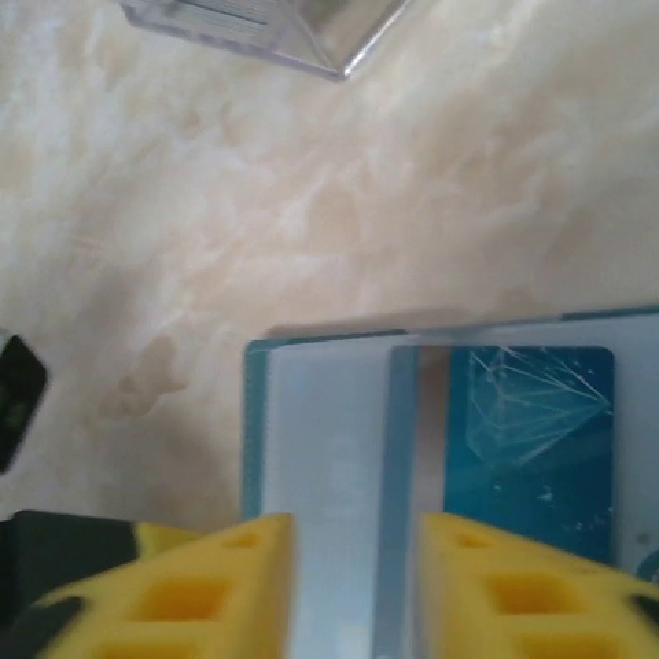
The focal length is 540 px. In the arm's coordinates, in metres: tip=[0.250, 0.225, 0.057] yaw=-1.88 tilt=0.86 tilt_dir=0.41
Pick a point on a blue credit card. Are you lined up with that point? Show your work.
Blue credit card: pixel (530, 411)
Spot straight below the gripper: (466, 507)
Error right in the picture ~ 0.016 m
Error up in the picture ~ 0.022 m
Picture right, in the arm's axes = (cos(yaw), sin(yaw)) = (cos(-1.88), sin(-1.88)) = (-0.304, -0.953)
Picture up, in the arm's axes = (-sin(yaw), cos(yaw)) = (0.953, -0.304)
Move = error right * picture right + error up * picture up = 0.016 * (-0.304, -0.953) + 0.022 * (0.953, -0.304) = (0.016, -0.022) m
New position = tip + move = (0.250, 0.225) + (0.016, -0.022) = (0.266, 0.203) m
Distance to move = sqrt(0.016**2 + (-0.022)**2) = 0.027 m
Lined up (within 0.02 m)? 0.027 >= 0.02, so no
